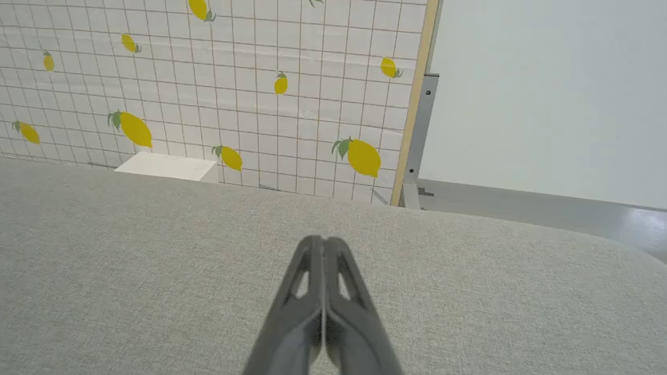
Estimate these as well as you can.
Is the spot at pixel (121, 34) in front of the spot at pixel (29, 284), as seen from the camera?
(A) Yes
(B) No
(B)

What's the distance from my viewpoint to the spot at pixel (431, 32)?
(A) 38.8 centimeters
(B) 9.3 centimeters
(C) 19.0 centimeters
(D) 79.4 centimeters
(D)

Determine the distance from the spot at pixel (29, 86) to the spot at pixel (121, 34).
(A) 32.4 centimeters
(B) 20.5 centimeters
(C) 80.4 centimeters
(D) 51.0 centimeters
(A)

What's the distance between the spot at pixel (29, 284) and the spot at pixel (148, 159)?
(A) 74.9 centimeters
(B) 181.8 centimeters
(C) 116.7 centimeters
(A)

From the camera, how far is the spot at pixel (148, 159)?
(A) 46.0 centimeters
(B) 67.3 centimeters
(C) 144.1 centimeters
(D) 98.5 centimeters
(D)

